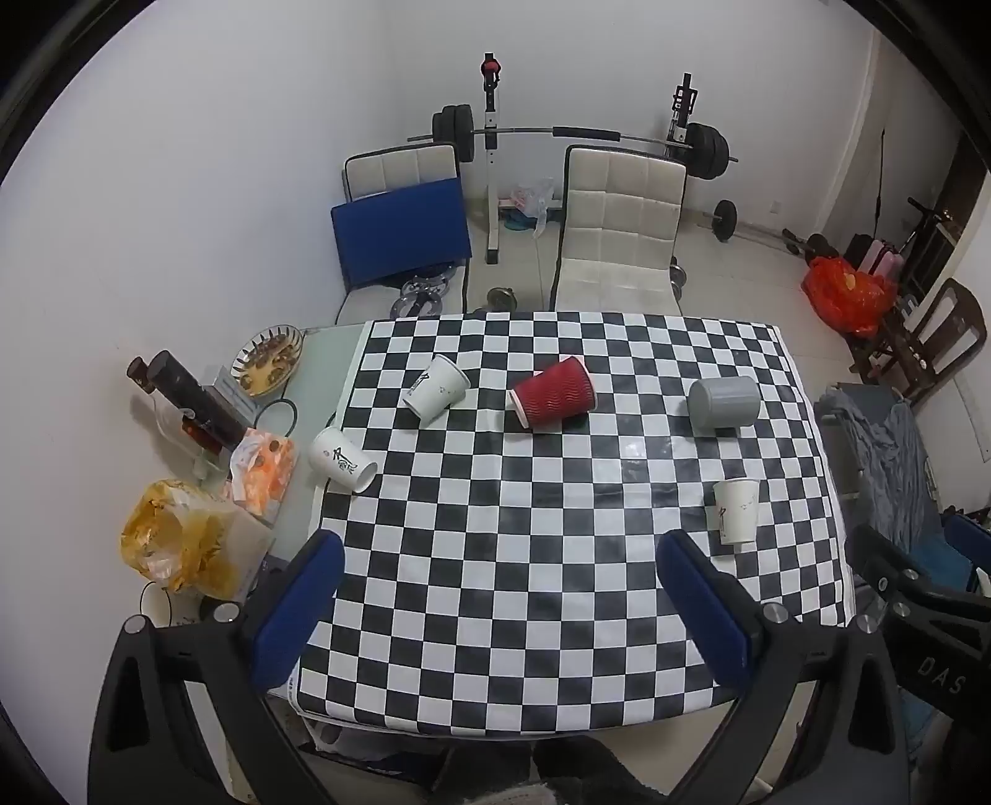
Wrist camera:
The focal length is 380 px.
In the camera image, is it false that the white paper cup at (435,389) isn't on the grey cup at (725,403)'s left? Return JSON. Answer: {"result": "yes"}
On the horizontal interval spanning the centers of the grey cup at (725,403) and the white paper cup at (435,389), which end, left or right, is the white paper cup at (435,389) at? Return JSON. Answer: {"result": "left"}
